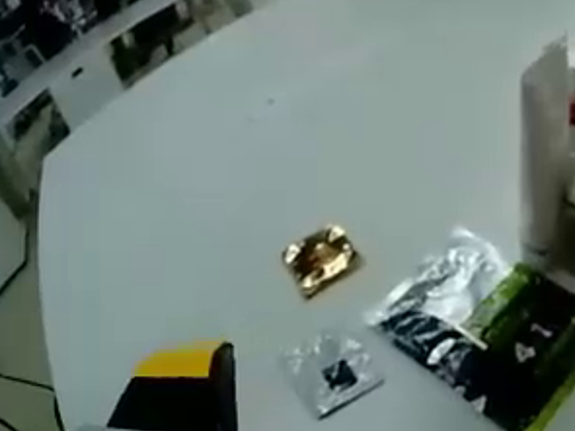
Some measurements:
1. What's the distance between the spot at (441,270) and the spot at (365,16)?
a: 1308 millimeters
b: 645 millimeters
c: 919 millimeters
b
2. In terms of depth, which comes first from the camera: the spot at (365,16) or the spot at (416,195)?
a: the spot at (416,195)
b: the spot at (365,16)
a
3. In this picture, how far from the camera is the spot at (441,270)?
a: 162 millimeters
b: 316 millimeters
b
